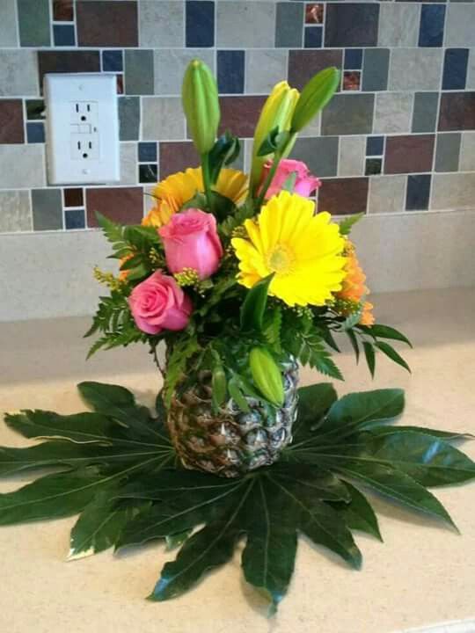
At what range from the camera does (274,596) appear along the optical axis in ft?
2.05

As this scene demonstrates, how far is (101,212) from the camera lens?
45.2 inches

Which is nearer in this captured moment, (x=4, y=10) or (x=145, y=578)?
(x=145, y=578)

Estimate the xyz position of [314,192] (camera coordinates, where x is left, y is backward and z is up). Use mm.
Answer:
(-104, -1223, 169)

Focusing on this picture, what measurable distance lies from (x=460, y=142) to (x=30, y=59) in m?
0.59

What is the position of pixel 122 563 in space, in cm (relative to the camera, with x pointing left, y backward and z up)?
(9, -67, -18)

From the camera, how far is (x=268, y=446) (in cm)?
77

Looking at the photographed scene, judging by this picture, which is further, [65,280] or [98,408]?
[65,280]

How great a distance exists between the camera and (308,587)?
0.65m

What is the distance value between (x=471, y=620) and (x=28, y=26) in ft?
2.63

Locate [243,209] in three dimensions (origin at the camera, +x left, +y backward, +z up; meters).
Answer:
(0.00, -0.72, 0.08)

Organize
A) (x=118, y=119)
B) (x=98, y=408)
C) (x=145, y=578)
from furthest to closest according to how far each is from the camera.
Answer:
(x=118, y=119), (x=98, y=408), (x=145, y=578)

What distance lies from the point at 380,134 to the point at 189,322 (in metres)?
0.62

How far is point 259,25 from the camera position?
112 cm

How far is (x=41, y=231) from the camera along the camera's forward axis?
1132 mm

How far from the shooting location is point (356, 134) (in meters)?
1.21

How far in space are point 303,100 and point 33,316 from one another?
1.93ft

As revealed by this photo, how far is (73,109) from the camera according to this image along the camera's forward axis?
1.08m

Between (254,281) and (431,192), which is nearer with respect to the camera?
(254,281)

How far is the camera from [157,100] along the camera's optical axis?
1.12m

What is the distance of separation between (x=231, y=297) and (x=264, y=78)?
21.0 inches

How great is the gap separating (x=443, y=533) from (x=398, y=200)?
0.64 metres

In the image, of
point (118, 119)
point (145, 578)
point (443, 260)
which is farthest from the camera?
point (443, 260)
